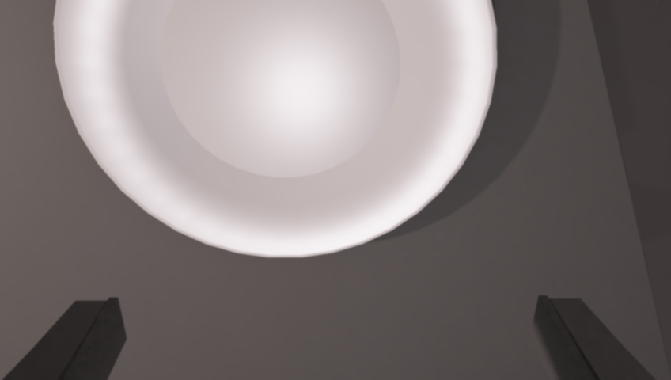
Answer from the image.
Prompt: Within 4 centimetres, is the end effector aimed at the spot at pixel (273,169)?
(A) Yes
(B) No
Response: B

Prompt: To get my fingers lined up with the plate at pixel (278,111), which way and how far do I move sideways?
(A) right 3.4 centimetres
(B) left 3.4 centimetres
Response: B

Prompt: Does the spot at pixel (411,169) lie on the left-hand or right-hand side of the gripper?
(A) left
(B) right
Response: B

